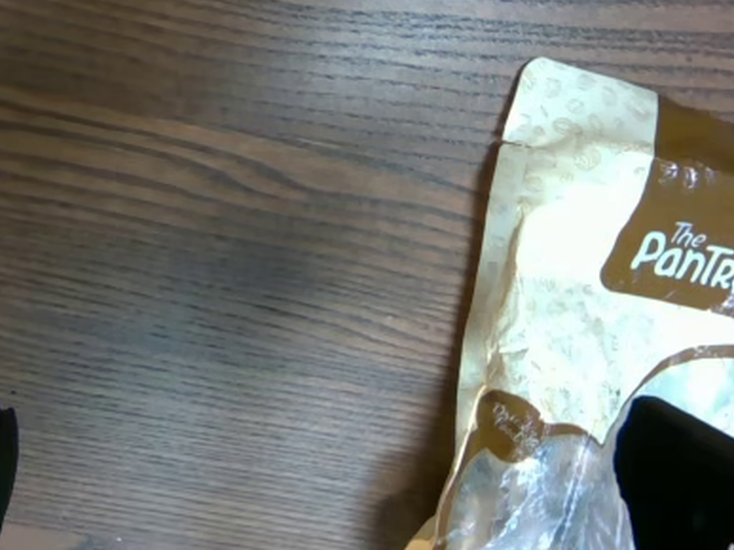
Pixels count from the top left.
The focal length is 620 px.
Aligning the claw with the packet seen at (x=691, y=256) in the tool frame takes 5 in to the right and 1 in down.
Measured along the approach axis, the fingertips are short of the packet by 4 in.
